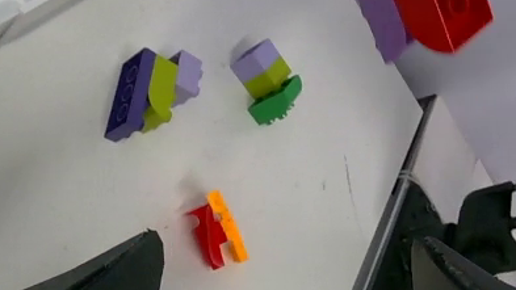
Projected onto the approach axis, the distance from the fingertips to the green brick seen at 268,82 comes to 0.285 m.
The left-right offset of the green brick seen at 268,82 with respect to the end effector is 0.031 m to the left.
The camera sees the purple brick seen at 133,84 at a depth of 0.361 m.
To bring the tool in line with the purple brick seen at 133,84, nudge it left.
